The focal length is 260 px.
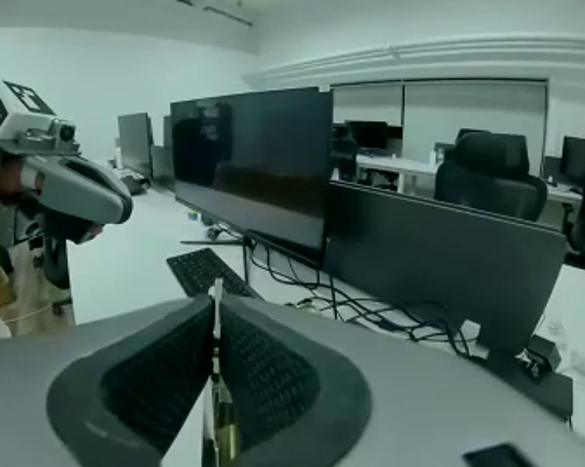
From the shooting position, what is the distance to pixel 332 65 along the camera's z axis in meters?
3.237

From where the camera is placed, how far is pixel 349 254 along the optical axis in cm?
66.5

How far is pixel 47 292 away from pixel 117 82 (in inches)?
113.82

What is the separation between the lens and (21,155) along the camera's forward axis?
14.1 cm

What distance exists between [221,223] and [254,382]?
703 mm

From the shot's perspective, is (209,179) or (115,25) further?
(115,25)

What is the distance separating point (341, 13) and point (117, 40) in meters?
3.240

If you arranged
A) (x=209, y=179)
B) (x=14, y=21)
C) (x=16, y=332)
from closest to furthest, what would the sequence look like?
(x=209, y=179) → (x=16, y=332) → (x=14, y=21)

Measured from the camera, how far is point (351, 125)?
3475 mm

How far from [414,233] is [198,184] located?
0.605 metres

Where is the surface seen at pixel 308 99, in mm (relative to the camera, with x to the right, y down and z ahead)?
(39, -245, 457)

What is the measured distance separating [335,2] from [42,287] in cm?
469.0

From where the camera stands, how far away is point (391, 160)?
3329 mm

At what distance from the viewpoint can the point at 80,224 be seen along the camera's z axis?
0.677 feet

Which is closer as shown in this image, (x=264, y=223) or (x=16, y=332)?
(x=264, y=223)

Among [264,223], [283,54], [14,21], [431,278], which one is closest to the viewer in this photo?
[431,278]

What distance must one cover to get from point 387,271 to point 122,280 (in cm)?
63.9

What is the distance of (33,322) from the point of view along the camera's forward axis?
112.7 centimetres

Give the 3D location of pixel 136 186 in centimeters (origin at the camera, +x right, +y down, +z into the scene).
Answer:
(-89.2, -24.4, 131.4)

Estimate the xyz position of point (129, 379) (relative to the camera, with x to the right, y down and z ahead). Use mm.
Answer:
(-38, 40, 57)

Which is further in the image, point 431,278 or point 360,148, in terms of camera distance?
point 360,148

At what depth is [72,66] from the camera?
209.2cm

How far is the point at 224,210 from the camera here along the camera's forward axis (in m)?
0.727
